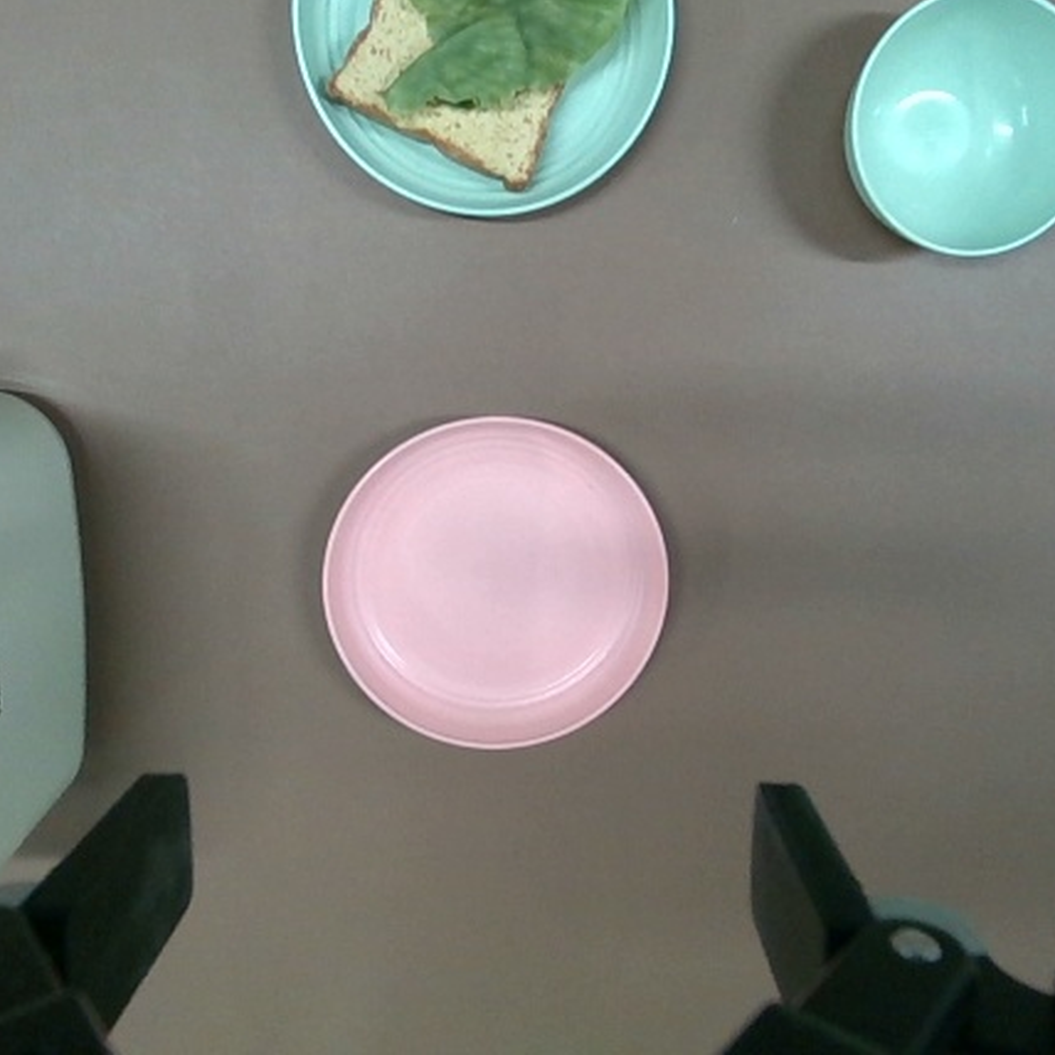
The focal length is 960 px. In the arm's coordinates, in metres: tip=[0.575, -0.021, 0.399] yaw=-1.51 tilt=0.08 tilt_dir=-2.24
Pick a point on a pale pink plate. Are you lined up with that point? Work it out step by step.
Pale pink plate: at (496, 582)
Spot straight below the gripper: (475, 486)
Gap right in the picture ≈ 0.011 m
Gap up in the picture ≈ -0.059 m
Picture right, in the arm's axes = (cos(yaw), sin(yaw)) = (cos(-1.51), sin(-1.51)) = (0.061, -0.998)
Picture up, in the arm's axes = (-sin(yaw), cos(yaw)) = (0.998, 0.061)
Move = gap right * picture right + gap up * picture up = 0.011 * (0.061, -0.998) + (-0.059) * (0.998, 0.061) = (-0.058, -0.015) m
Target = tip + move = (0.575, -0.021) + (-0.058, -0.015) = (0.517, -0.036) m
Distance to move = sqrt((-0.058)^2 + (-0.015)^2) = 0.060 m
Lined up (within 0.02 m)? 0.060 >= 0.02, so no
